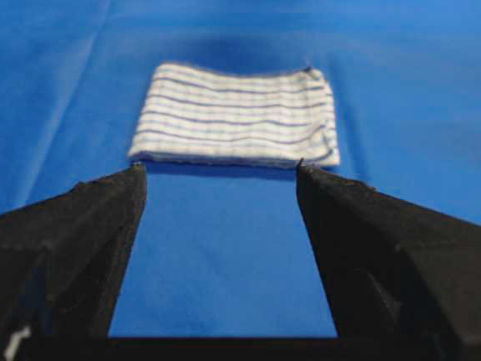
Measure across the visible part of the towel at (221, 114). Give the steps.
True size ≈ 18.3 cm
Edges: (142, 111), (334, 119)
Size in pixels = sqrt((334 - 142)^2 + (119 - 111)^2) = 192 px
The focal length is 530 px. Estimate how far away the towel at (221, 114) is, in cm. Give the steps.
Distance = focal length * true size / size in pixels = 530 * 18.3 / 192 = 50.5 cm
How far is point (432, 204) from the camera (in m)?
0.436
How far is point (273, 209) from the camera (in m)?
0.435
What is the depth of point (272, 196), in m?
0.446
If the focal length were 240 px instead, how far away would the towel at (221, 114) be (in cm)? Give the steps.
Distance = focal length * true size / size in pixels = 240 * 18.3 / 192 = 22.9 cm
